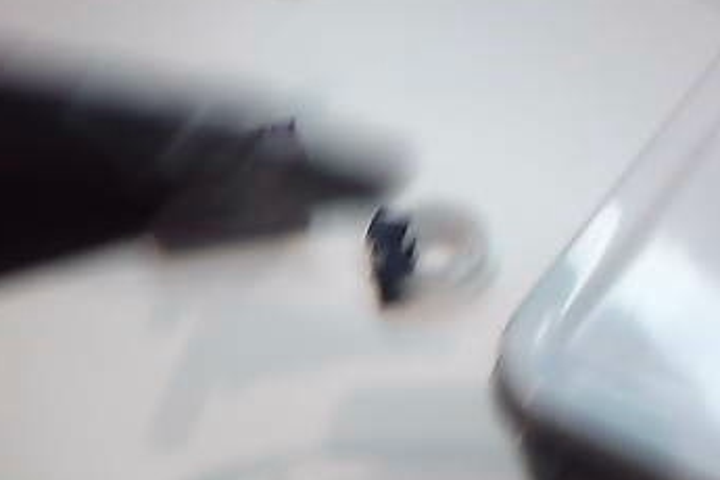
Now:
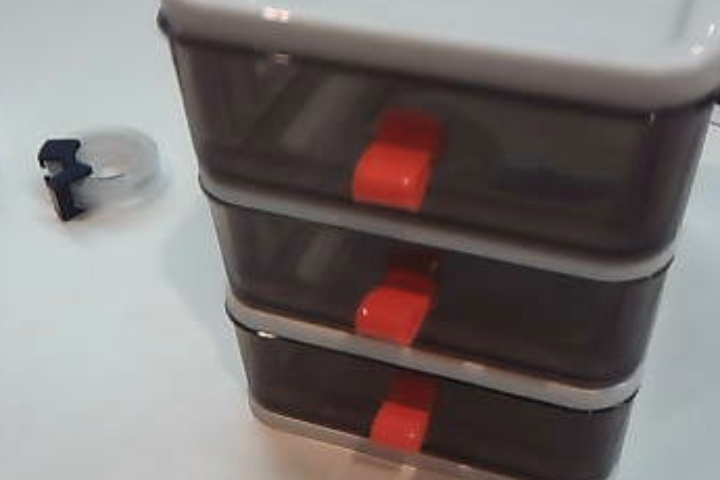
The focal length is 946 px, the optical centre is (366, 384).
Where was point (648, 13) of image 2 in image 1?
out of view
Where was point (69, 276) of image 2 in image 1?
[381, 383]
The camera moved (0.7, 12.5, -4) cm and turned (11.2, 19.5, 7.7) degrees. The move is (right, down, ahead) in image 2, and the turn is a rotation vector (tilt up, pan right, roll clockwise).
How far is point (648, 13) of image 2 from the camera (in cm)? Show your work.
In image 1: out of view, so can't triangulate
Depth ≈ 20.5 cm
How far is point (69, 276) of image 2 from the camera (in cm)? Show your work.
In image 1: (381, 383)
Lens distortion: small
With the camera's turn undone = (381, 383) rotated by (-11.2, -19.5, -7.7) degrees = (58, 598)
Shift in y = 598 − 276 = 322 px
Pixels from centre = 598 − 384 = 214 px
Depth = (focal length × move down − pixels from centre × move ahead) ÷ shift = (946 × 12.5 − 214 × (-4)) ÷ 322 = (11825 − (-856)) ÷ 322 = 12681 ÷ 322 = 39.4 cm
